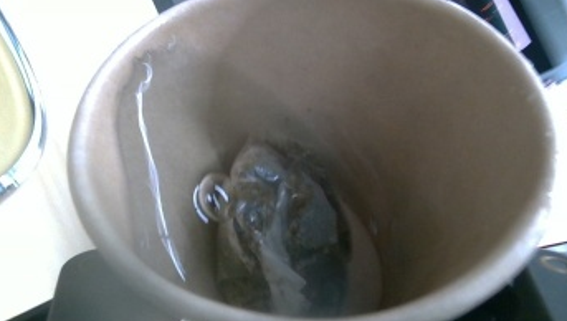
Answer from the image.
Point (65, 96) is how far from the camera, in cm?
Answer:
27.1
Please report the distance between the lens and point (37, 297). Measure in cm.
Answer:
20.2
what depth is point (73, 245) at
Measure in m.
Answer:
0.230
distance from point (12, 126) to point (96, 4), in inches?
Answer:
6.7
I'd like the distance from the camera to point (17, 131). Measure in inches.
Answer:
9.0
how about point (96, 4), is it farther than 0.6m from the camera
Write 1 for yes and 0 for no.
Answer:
0
